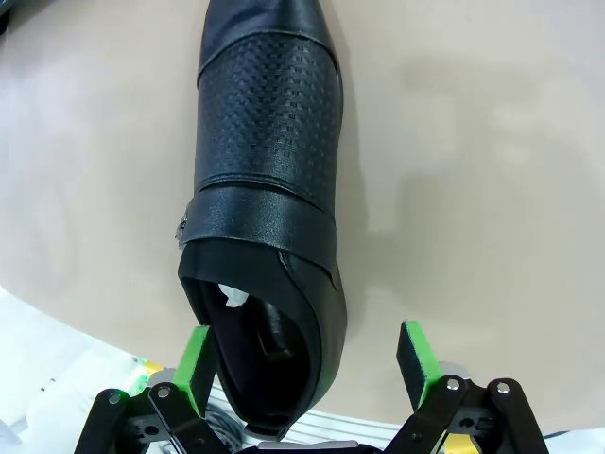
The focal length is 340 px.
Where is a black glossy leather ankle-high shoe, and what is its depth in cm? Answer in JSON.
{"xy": [259, 274], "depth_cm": 13.3}
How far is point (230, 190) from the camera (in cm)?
14.1
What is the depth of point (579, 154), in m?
0.15
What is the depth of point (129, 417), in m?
0.09
